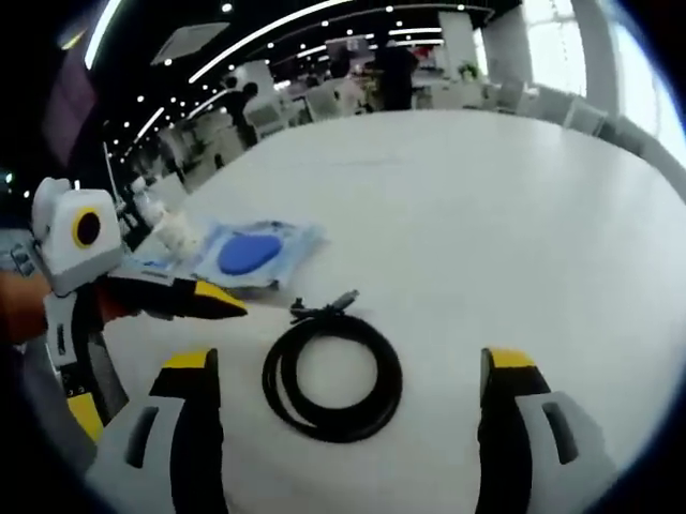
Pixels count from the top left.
Question: Check if point (287,66) is closer to camera than the white table located at (515,214). Yes or no?
Answer: no

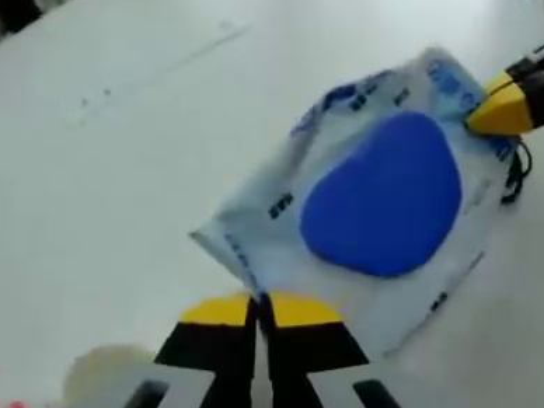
Question: Check if the white table located at (77,188) is closer to camera than the blue-printed plastic bag located at (386,195). Yes or no?
Answer: no

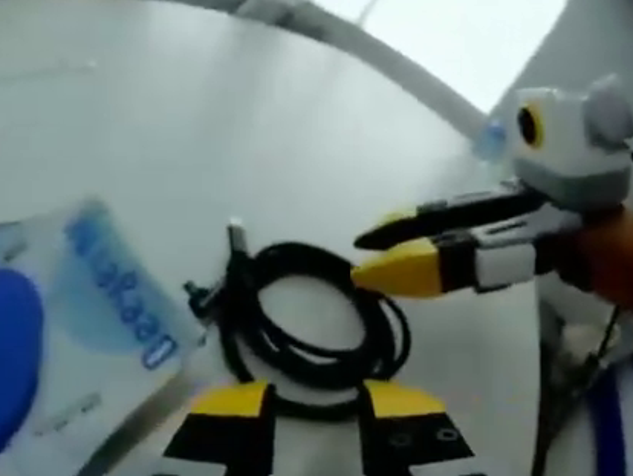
Question: Check if point (167,346) is closer to camera than point (460,221). Yes or no?
Answer: yes

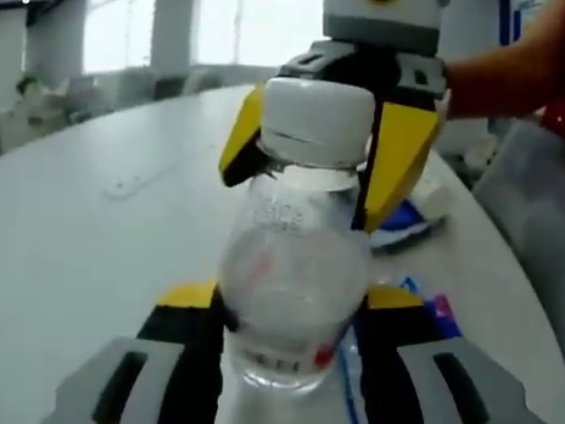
Question: Check if point (493,246) is closer to camera than point (152,266). Yes or no?
Answer: no

